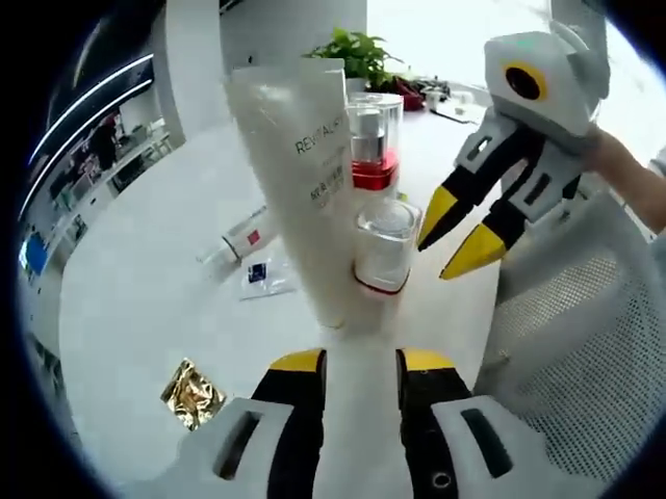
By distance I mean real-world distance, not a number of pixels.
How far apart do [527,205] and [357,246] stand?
0.351 feet

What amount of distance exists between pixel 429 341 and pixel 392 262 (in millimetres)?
115

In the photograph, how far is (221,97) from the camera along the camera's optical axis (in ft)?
5.65

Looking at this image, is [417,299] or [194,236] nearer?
[417,299]

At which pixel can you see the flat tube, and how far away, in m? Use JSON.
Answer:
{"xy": [237, 237], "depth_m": 0.228}

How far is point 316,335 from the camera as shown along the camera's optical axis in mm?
185

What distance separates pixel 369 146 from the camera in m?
0.11

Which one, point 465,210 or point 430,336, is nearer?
point 465,210

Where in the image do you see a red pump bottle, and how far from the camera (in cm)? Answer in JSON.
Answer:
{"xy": [372, 140], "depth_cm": 10.4}

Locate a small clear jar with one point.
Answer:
[383,243]

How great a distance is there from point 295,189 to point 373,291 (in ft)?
0.25

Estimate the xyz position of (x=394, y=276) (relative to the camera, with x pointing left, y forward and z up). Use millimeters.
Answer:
(-20, 109, -10)

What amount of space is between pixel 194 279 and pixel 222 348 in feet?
0.35

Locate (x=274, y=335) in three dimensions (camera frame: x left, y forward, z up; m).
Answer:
(0.074, 0.184, -0.073)

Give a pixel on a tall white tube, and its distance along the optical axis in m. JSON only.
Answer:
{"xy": [297, 176], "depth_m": 0.062}

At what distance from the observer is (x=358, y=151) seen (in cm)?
10.8

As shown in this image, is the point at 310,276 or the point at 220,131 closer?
the point at 310,276

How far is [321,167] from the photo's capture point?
70mm

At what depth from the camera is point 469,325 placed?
0.602ft

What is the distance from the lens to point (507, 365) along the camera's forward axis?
6.07 inches

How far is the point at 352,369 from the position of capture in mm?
165
